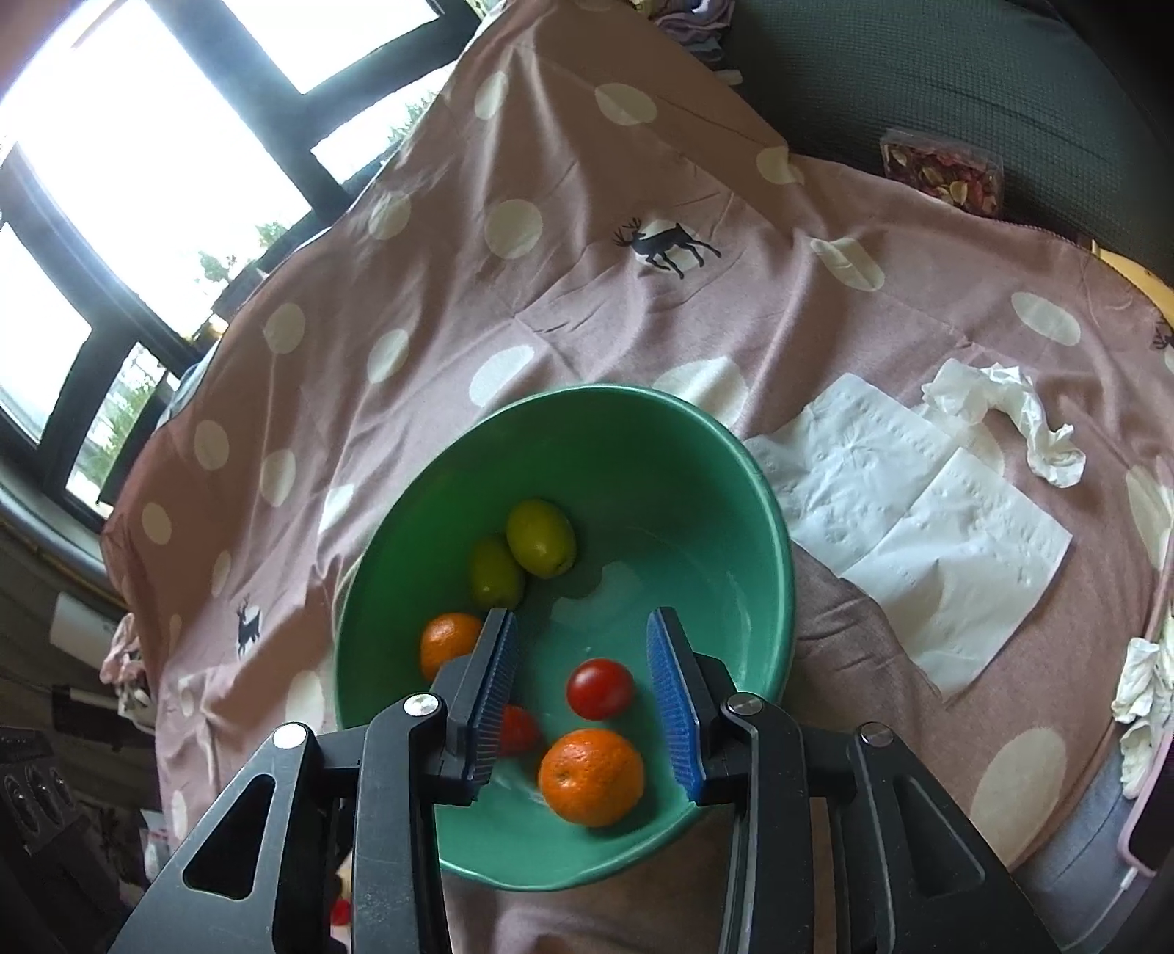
To grasp the green fruit at pixel (540, 534), what opening width is needed?
1.3 inches.
What's the distance between the green bowl at pixel (674, 514) and the orange at pixel (593, 773)?
4.8 inches.
